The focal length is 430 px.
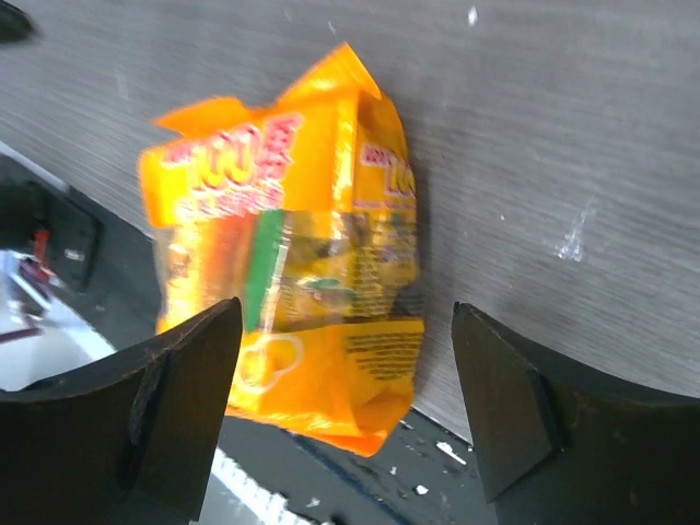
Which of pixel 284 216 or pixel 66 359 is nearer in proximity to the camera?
pixel 284 216

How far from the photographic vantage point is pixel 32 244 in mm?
387

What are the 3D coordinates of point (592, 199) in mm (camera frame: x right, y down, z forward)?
(102, -27, 181)

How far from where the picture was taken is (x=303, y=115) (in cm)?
18.0

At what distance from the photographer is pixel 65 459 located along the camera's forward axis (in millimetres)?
60

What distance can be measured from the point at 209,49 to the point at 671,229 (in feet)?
0.955

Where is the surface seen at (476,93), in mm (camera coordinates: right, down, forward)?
(60, -81, 204)

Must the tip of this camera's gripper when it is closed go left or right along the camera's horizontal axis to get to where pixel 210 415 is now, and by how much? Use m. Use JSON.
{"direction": "left", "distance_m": 0.037}

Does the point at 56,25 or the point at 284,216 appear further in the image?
the point at 56,25

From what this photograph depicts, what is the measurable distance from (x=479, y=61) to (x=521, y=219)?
3.07 inches

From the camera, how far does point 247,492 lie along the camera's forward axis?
0.285m

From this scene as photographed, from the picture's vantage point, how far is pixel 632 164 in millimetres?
173

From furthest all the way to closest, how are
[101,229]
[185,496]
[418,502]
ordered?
[101,229] > [418,502] > [185,496]

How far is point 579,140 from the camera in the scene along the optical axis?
0.183 meters

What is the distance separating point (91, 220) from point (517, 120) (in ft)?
1.125

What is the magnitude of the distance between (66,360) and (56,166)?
0.184 m

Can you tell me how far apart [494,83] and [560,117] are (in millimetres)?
35

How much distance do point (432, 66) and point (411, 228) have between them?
0.279 ft

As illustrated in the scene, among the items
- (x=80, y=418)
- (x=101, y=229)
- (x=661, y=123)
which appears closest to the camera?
(x=80, y=418)

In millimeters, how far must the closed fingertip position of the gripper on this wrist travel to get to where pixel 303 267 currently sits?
38

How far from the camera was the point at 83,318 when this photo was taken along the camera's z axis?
38.0cm

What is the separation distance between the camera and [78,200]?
38.5 centimetres

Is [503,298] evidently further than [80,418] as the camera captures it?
Yes

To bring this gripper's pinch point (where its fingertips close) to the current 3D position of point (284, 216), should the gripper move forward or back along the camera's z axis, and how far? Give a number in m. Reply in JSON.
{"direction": "forward", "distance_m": 0.028}

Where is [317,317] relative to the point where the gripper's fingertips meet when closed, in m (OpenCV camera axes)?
(-0.012, 0.006, 0.032)

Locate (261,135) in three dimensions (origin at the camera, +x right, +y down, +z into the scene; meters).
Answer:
(-0.039, -0.056, 0.188)

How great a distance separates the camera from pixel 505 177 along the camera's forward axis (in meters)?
0.199
